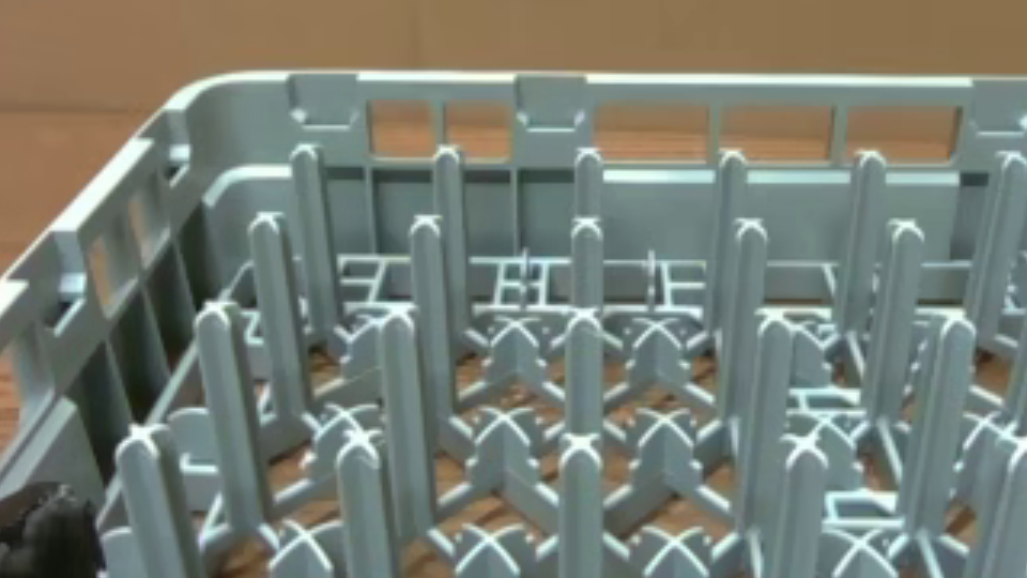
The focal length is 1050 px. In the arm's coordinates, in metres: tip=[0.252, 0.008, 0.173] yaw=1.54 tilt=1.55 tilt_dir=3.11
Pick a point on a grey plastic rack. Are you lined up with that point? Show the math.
Grey plastic rack: pixel (694, 341)
Where the gripper would land, going straight down: below the picture
Offset right in the picture ≈ 0.047 m
Offset up in the picture ≈ 0.282 m
Picture right, in the arm's axes = (cos(yaw), sin(yaw)) = (cos(1.54), sin(1.54)) = (0.031, 1.000)
Picture up, in the arm's axes = (-sin(yaw), cos(yaw)) = (-1.000, 0.031)
Move = offset right × picture right + offset up × picture up = 0.047 × (0.031, 1.000) + 0.282 × (-1.000, 0.031) = (-0.281, 0.056) m
Goal = tip + move = (0.252, 0.008) + (-0.281, 0.056) = (-0.029, 0.064) m
Distance to move = √((-0.281)² + 0.056²) = 0.287 m
Lined up (within 0.02 m)? 0.287 ≥ 0.02, so no
